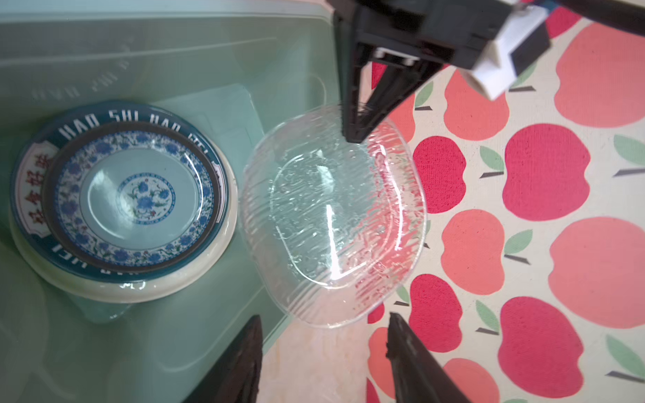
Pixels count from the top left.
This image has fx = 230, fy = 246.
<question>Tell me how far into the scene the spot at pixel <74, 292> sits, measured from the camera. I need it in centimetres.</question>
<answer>It's 23.2 centimetres away.</answer>
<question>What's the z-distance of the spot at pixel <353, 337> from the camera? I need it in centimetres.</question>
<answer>It's roughly 70.9 centimetres from the lens.</answer>
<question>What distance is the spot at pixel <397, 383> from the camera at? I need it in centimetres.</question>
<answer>It's 9.1 centimetres away.</answer>
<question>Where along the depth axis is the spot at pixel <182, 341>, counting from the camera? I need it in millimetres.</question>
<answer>256 millimetres.</answer>
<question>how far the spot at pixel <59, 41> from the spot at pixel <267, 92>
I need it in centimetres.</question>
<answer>Looks like 24.7 centimetres.</answer>
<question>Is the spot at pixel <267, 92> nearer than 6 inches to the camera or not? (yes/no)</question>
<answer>No.</answer>
